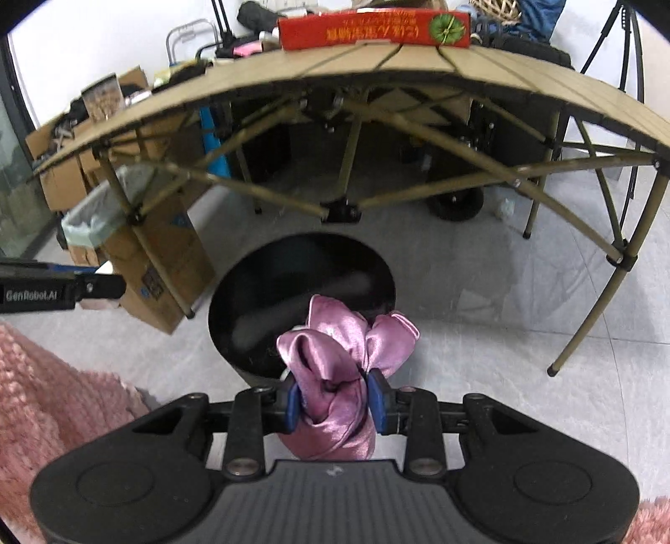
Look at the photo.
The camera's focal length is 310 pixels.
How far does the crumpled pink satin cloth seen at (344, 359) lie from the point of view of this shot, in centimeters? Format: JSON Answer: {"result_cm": 13.2}
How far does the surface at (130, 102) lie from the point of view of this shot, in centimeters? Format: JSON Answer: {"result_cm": 46.9}
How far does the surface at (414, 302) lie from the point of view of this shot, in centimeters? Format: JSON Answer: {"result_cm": 67.3}
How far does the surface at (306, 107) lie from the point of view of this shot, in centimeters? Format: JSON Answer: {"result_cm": 27.7}
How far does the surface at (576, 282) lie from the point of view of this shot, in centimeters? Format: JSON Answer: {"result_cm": 64.4}
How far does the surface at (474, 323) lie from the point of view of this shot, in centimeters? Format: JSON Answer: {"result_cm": 61.6}
